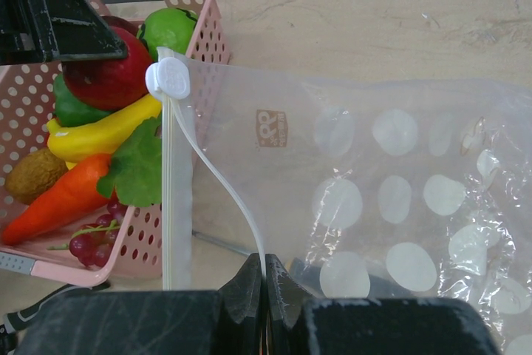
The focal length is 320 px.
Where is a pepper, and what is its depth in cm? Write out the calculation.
Location: (72, 199)
Endpoints: (50, 187), (69, 223)
Span in pixels = sqrt((69 - 50)^2 + (223 - 187)^2) = 41 px
Real span: about 3.8 cm
Depth = focal length * real span / span in pixels = 320 * 3.8 / 41 = 29.7 cm
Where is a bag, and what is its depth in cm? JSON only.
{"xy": [399, 181], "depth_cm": 26.2}
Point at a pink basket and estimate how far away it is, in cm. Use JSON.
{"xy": [5, 134], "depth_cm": 32.9}
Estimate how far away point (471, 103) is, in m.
0.282
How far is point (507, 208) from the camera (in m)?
0.249
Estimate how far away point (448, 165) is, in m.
0.264
